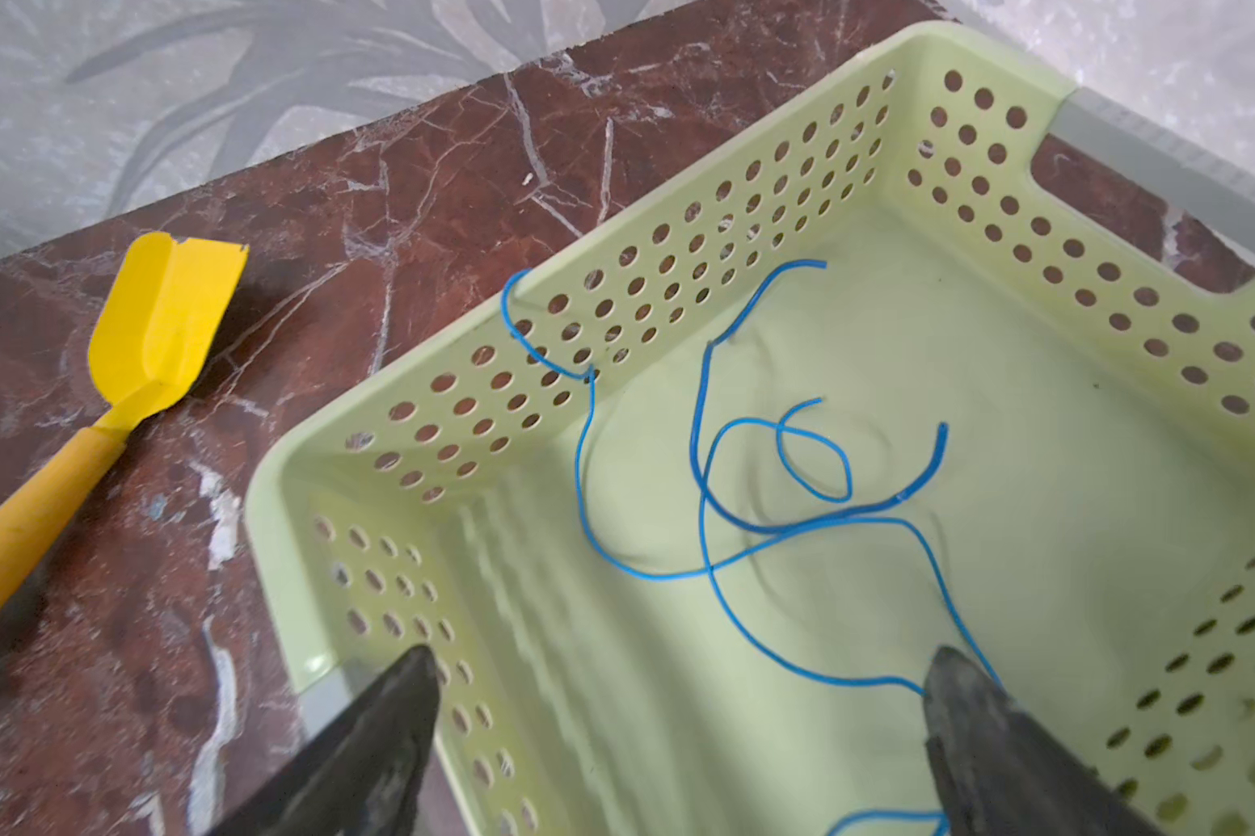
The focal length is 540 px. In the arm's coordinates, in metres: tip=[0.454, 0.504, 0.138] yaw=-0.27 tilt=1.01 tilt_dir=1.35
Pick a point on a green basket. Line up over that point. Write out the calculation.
Green basket: pixel (1188, 511)
Going straight down, the gripper lands at: (704, 692)
Gap right in the image ~ 0.179 m
Gap up in the image ~ 0.055 m
Image right, in the arm's axes = (cos(yaw), sin(yaw)) = (cos(-0.27), sin(-0.27)) = (0.964, -0.267)
Image up, in the arm's axes = (-sin(yaw), cos(yaw)) = (0.267, 0.964)
Move = gap right * image right + gap up * image up = 0.179 * (0.964, -0.267) + 0.055 * (0.267, 0.964) = (0.187, 0.005) m
Target = tip + move = (0.454, 0.504) + (0.187, 0.005) = (0.641, 0.509) m
Length of the move = sqrt(0.187**2 + 0.005**2) = 0.187 m
Lined up before moving (within 0.02 m)? 0.187 >= 0.02, so no
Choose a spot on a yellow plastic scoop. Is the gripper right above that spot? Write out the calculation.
Yellow plastic scoop: pixel (174, 283)
Going straight down, the gripper lands at: (704, 692)
Gap right in the image ~ -0.270 m
Gap up in the image ~ 0.168 m
Image right, in the arm's axes = (cos(yaw), sin(yaw)) = (cos(-0.27), sin(-0.27)) = (0.964, -0.267)
Image up, in the arm's axes = (-sin(yaw), cos(yaw)) = (0.267, 0.964)
Move = gap right * image right + gap up * image up = -0.270 * (0.964, -0.267) + 0.168 * (0.267, 0.964) = (-0.215, 0.234) m
Target = tip + move = (0.454, 0.504) + (-0.215, 0.234) = (0.239, 0.738) m
Length of the move = sqrt((-0.215)**2 + 0.234**2) = 0.318 m
Lined up (within 0.02 m)? 0.318 >= 0.02, so no
